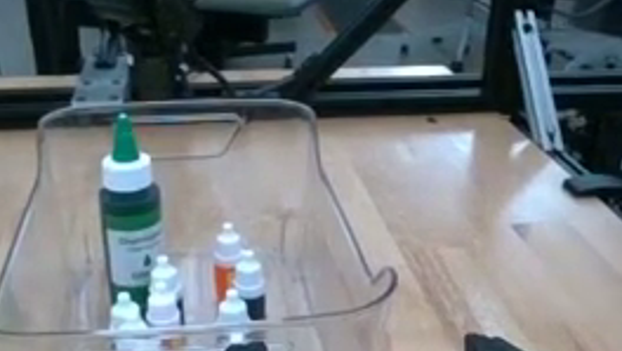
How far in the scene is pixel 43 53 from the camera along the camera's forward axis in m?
1.11

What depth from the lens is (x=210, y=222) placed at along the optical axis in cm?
51.5

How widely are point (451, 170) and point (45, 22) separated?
0.70 meters

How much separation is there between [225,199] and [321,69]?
11.37 inches

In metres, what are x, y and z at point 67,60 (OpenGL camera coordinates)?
(-0.356, 0.167, -1.111)

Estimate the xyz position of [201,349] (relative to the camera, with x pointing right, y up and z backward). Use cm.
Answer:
(-3.9, -6.3, -26.9)

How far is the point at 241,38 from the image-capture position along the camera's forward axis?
976 mm

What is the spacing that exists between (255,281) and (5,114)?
16.49 inches

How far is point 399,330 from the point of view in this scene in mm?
445

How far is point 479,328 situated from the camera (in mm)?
447

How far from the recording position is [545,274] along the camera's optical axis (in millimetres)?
506

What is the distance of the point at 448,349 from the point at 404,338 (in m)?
0.03

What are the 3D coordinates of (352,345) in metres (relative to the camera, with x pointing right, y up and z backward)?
(0.016, -0.066, -0.291)

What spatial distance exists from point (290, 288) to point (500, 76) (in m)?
0.41

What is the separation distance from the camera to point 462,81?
83.1 centimetres

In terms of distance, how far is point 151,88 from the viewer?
750mm

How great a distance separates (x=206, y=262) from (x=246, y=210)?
44 mm

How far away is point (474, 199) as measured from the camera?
2.007ft
